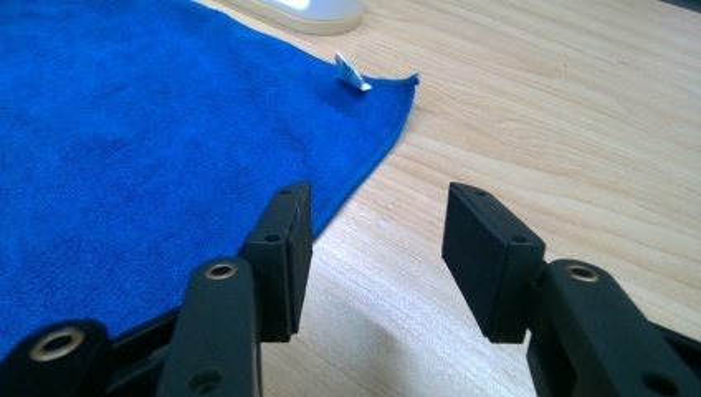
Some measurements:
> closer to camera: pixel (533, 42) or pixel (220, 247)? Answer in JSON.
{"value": "pixel (220, 247)"}
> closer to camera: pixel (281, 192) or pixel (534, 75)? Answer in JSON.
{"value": "pixel (281, 192)"}
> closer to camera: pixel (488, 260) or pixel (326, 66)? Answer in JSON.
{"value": "pixel (488, 260)"}
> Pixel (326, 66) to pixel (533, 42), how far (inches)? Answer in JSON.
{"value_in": 6.9}
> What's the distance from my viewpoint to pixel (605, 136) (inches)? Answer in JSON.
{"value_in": 8.5}
